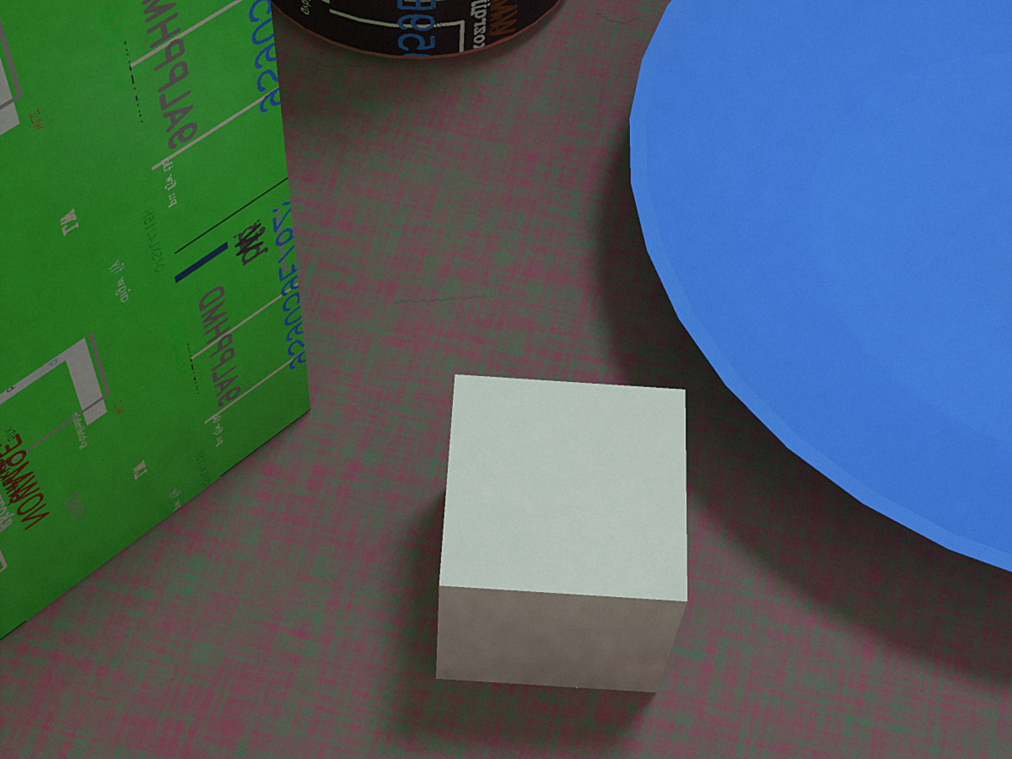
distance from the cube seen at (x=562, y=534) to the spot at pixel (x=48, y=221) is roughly 9 centimeters
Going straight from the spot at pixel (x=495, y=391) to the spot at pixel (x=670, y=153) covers 7 centimeters.
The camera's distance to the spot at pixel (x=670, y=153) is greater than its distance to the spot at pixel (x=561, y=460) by 5 centimeters.
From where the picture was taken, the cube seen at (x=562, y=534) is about 25 centimeters away.
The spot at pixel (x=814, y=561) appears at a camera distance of 29 centimeters.
